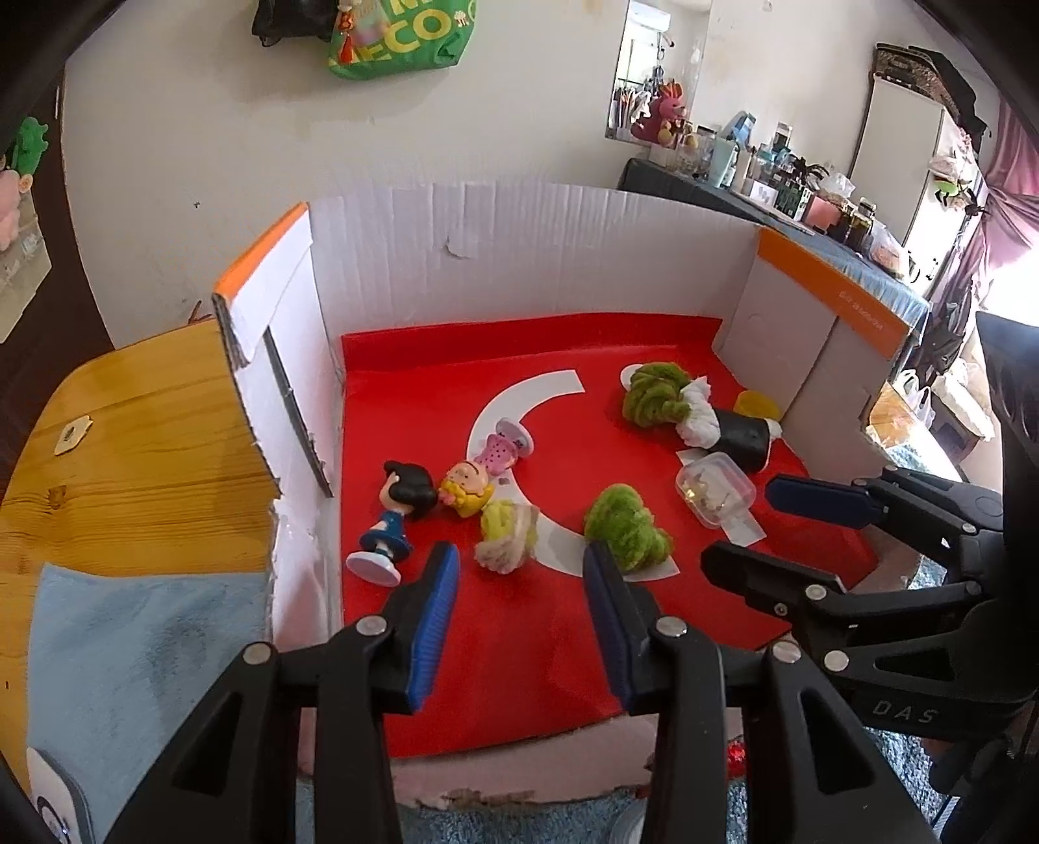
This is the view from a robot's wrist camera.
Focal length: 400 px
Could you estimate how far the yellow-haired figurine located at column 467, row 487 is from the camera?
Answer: 15.8 centimeters
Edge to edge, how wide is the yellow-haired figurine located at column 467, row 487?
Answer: 2.0 centimeters
